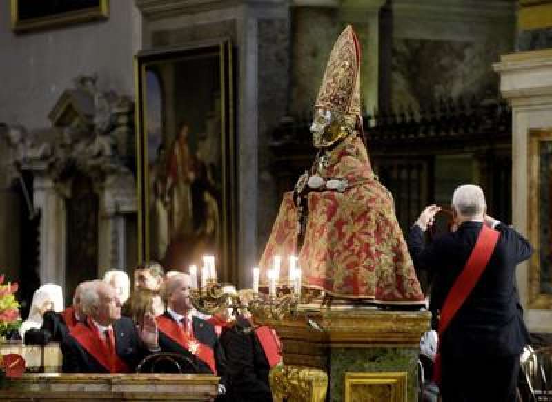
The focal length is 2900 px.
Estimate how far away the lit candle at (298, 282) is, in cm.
1306.9
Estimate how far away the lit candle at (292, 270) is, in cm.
1314.2
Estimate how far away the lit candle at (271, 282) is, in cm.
1322.8
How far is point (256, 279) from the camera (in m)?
13.826
